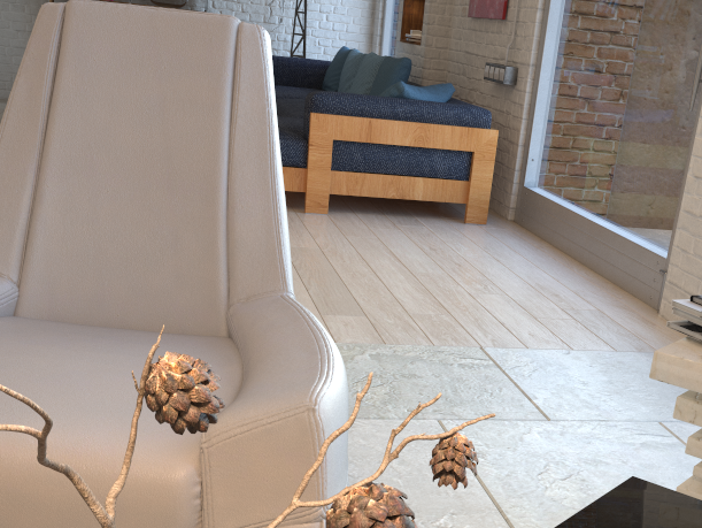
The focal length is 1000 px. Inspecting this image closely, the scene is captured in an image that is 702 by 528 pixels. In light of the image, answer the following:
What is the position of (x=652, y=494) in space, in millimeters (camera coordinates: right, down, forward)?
(504, 378, 1612)

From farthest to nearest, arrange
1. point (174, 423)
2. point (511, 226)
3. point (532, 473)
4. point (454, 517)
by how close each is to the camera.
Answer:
point (511, 226) > point (532, 473) > point (454, 517) > point (174, 423)

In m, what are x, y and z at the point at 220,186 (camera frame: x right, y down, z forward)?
(-0.25, -0.14, 2.05)

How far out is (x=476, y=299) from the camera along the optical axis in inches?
166

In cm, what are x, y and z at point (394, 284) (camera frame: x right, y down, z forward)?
(19, 9, 435)

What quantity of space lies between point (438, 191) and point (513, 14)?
4.05 feet

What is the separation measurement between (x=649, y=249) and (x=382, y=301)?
130 cm

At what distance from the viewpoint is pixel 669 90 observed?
4.53 metres

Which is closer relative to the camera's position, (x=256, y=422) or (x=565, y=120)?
(x=256, y=422)

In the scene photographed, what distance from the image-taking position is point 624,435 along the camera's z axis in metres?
2.82

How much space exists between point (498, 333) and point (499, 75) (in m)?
2.88

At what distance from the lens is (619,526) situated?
1484 mm

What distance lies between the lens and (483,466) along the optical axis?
8.27 ft

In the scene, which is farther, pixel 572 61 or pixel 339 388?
pixel 572 61

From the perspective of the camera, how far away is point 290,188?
5758 millimetres

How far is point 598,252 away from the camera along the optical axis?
16.3ft

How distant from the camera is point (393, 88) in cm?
590

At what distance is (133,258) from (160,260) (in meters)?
0.05

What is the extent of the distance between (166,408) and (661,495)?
1.37 m

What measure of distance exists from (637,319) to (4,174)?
2816 millimetres

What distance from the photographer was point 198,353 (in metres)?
1.87

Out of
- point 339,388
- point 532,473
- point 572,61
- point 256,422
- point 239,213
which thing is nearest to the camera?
point 256,422

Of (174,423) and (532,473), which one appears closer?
(174,423)
